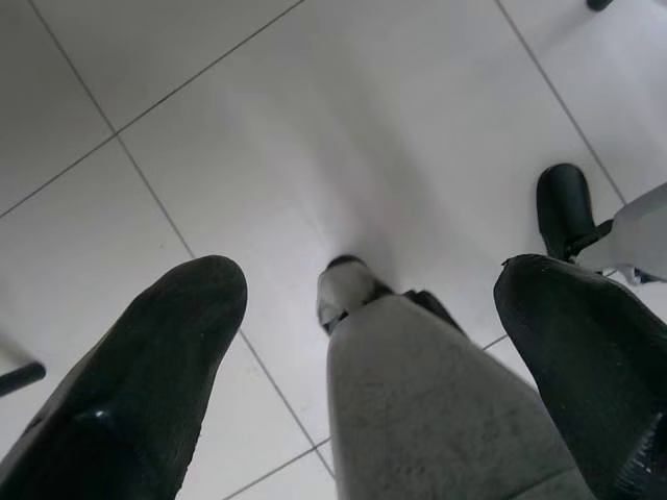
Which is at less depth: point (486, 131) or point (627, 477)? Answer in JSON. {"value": "point (627, 477)"}
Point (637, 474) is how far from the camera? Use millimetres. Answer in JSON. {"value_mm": 61}
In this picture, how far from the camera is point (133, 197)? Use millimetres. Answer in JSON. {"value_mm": 610}
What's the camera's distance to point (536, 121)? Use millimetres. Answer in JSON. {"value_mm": 581}
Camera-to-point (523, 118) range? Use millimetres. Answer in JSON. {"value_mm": 582}
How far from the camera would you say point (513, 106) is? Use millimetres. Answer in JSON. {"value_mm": 582}
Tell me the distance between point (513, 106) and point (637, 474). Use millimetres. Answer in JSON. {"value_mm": 602}
